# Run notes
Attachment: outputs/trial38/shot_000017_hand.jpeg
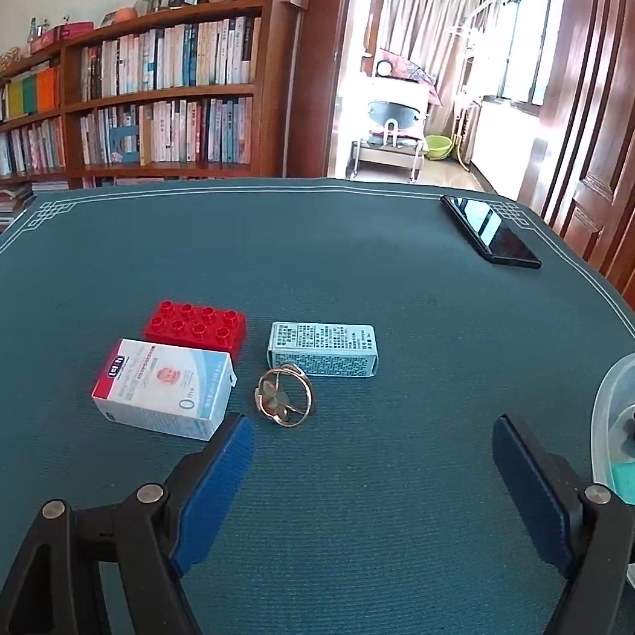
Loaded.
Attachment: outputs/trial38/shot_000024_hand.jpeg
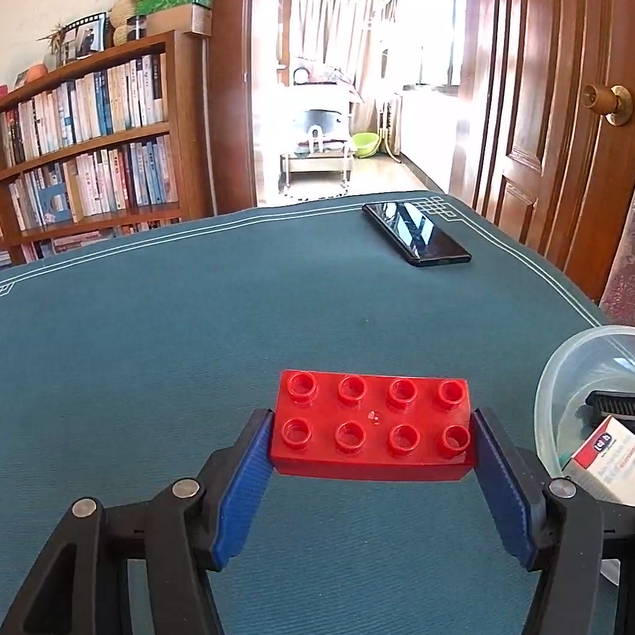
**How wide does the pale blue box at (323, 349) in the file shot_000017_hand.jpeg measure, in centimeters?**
The width of the pale blue box at (323, 349) in the file shot_000017_hand.jpeg is 3.3 centimeters.

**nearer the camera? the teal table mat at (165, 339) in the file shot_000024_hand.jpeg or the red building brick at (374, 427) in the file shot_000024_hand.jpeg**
Depth-wise, of the teal table mat at (165, 339) in the file shot_000024_hand.jpeg and the red building brick at (374, 427) in the file shot_000024_hand.jpeg, the nearer is the red building brick.

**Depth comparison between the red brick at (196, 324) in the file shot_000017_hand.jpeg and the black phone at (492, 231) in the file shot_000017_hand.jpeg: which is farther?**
When the red brick at (196, 324) in the file shot_000017_hand.jpeg and the black phone at (492, 231) in the file shot_000017_hand.jpeg are compared by camera distance, the farther is the black phone.

